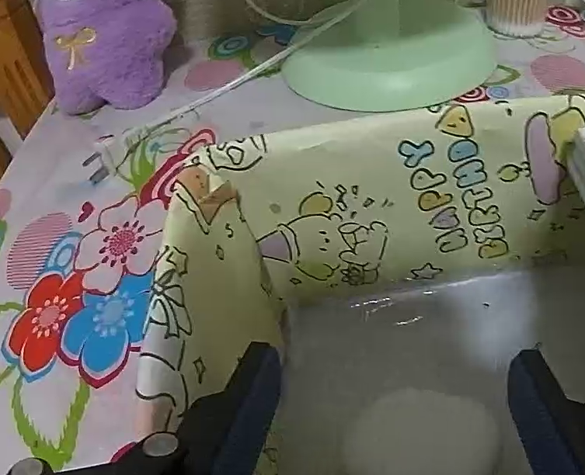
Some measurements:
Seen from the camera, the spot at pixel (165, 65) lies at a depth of 43.3 centimeters.
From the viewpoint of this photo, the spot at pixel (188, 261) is 13.5 centimeters away.
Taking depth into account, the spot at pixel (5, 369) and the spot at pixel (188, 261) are 19.2 centimeters apart.
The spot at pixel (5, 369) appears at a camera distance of 24.1 centimeters.
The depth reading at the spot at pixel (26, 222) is 32.4 centimeters.
